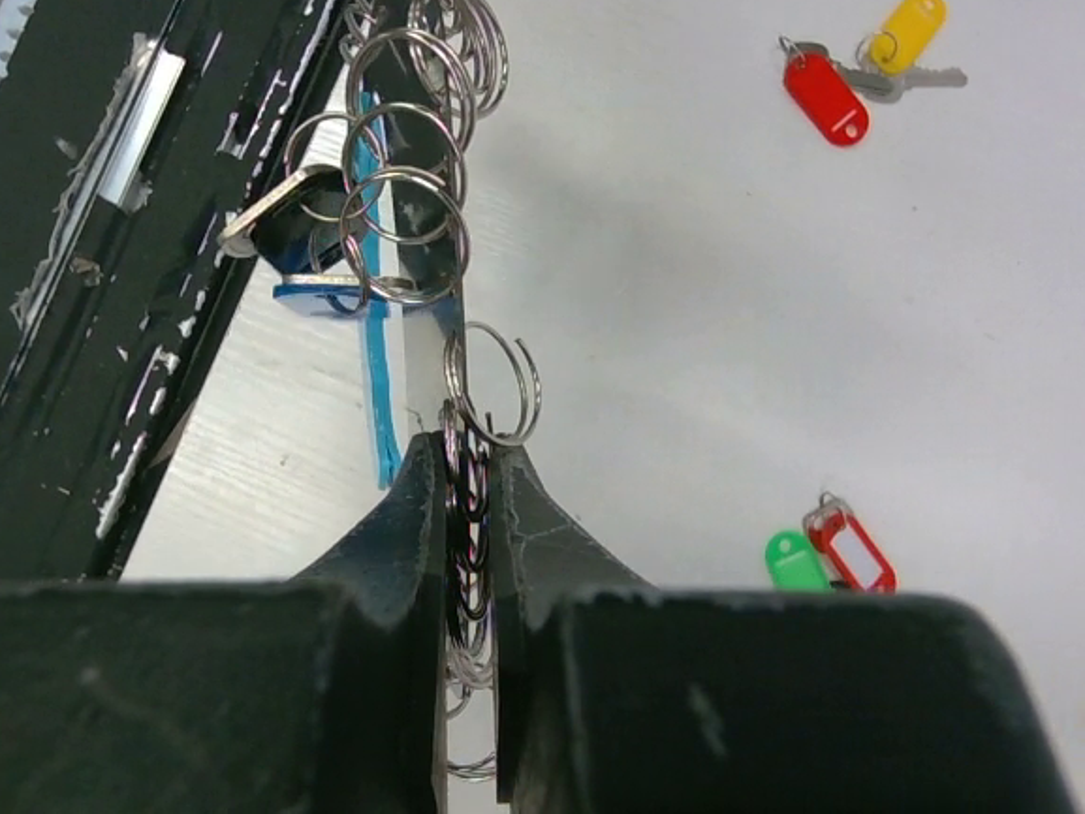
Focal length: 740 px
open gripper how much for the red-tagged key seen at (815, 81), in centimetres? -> 2.2
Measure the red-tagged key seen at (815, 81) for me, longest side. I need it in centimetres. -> 5.2
